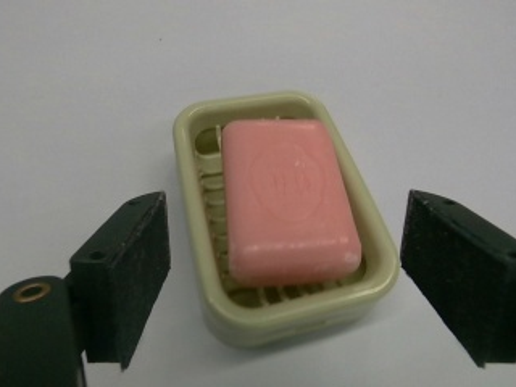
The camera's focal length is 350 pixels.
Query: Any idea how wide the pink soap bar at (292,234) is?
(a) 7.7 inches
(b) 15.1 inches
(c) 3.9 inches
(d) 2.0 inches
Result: (d)
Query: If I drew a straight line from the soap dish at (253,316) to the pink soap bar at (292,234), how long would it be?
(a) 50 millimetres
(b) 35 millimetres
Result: (b)
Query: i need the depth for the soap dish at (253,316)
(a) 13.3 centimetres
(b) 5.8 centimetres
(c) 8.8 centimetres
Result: (a)
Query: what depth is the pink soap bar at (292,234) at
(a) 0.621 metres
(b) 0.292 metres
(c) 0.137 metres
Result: (c)
